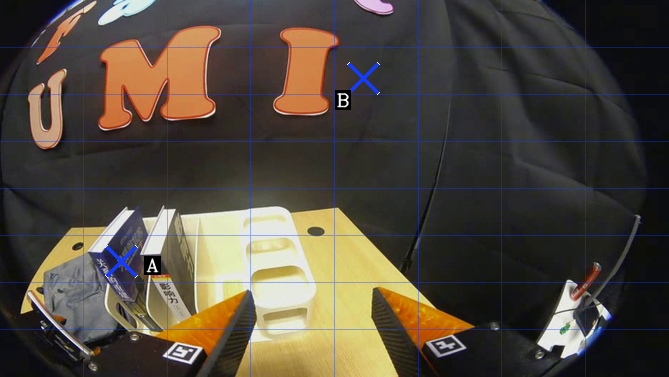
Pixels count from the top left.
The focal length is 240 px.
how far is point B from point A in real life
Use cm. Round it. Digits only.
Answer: 77
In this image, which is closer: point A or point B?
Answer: point A
